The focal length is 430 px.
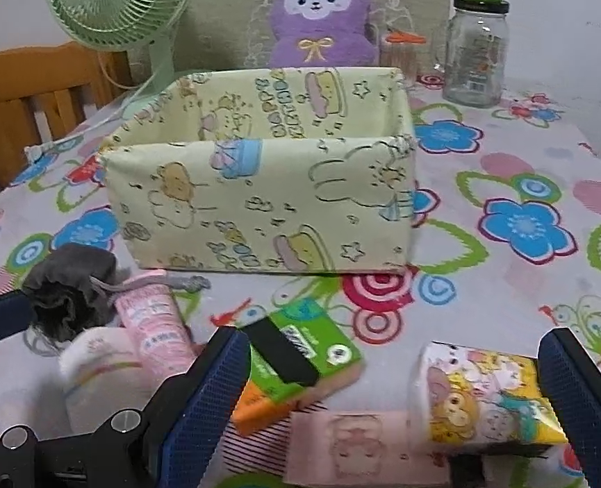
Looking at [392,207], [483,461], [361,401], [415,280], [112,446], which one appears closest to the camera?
[112,446]

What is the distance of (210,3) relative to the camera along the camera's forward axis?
61.7 centimetres

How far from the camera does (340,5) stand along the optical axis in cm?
50.2

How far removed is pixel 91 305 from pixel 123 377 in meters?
0.060

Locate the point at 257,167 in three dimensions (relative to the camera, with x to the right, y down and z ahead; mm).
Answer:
(-24, -41, 230)

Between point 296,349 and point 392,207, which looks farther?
point 392,207

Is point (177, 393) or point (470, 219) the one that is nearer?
point (177, 393)

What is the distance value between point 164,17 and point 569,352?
0.543 m

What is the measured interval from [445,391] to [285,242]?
0.431 feet

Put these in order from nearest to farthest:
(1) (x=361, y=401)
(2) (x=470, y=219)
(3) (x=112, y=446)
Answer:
1. (3) (x=112, y=446)
2. (1) (x=361, y=401)
3. (2) (x=470, y=219)

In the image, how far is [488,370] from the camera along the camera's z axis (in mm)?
181

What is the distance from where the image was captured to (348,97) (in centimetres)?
34.7

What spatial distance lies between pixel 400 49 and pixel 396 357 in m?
0.451

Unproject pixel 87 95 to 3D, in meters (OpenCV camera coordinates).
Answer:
(-0.447, -0.284, 0.755)

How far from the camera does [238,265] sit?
284 millimetres

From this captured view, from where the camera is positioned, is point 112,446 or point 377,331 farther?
point 377,331

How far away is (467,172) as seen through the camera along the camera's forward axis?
14.66 inches

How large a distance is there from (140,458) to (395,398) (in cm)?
15.9

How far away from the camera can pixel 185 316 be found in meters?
0.270

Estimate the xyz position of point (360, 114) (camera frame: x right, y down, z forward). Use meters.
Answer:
(0.049, -0.111, 0.354)

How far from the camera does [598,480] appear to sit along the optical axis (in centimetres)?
6.1

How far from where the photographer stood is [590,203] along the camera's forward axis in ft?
1.042

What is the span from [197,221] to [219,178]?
0.037 meters
